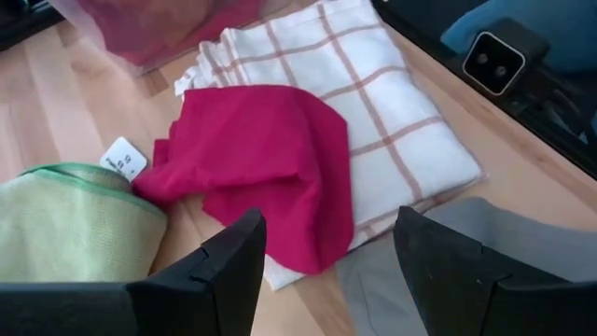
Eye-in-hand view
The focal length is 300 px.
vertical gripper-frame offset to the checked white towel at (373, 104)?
up by 0.020 metres
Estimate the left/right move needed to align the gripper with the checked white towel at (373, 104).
right by 0.054 metres
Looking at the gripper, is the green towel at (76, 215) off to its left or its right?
left
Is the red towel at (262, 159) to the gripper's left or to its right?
left
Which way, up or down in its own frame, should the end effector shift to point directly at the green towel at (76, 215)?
down
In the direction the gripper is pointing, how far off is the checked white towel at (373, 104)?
0.178 metres
